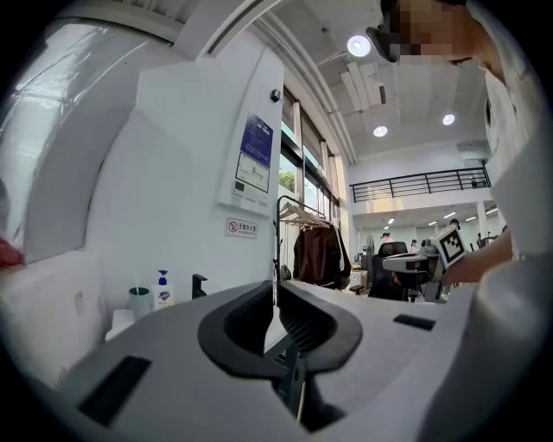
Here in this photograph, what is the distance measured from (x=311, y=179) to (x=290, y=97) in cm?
228.1

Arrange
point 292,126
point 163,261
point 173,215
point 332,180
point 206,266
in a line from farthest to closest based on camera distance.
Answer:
point 332,180, point 292,126, point 206,266, point 173,215, point 163,261

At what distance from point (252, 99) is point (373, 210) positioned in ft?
17.672

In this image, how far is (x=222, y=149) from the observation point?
0.753 m

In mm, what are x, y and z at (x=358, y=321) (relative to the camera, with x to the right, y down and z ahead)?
(41, 51, 47)

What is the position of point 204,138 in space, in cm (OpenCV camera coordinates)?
(-42.0, -47.2, 65.7)

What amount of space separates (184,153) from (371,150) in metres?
6.587

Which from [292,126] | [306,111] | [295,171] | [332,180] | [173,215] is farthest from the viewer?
[332,180]

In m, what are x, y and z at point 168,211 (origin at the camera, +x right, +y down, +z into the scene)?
(-0.494, -0.023, 0.512)

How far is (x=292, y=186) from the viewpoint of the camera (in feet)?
6.950

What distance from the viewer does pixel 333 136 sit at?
12.337 feet

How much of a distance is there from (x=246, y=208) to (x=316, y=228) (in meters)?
0.969

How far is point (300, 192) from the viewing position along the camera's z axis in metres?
2.073

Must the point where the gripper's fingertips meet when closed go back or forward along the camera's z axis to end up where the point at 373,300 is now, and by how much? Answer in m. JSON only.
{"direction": "back", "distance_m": 0.050}

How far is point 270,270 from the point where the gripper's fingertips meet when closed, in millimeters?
926

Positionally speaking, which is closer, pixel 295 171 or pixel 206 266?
pixel 206 266

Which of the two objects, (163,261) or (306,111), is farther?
(306,111)

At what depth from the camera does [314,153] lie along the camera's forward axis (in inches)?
133.36

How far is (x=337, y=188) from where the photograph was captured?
428.2 cm

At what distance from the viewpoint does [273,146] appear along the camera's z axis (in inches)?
44.06

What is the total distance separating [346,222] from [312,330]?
4550mm

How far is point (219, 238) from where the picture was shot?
71.2 cm

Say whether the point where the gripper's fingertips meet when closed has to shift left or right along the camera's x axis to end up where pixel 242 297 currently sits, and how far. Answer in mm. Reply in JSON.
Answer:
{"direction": "left", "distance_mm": 30}

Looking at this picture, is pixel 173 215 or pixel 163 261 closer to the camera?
pixel 163 261

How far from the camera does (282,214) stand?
4.010ft

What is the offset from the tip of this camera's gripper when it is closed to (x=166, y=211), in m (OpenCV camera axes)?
(-0.509, -0.077, 0.392)

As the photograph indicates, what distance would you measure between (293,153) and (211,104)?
4.989 feet
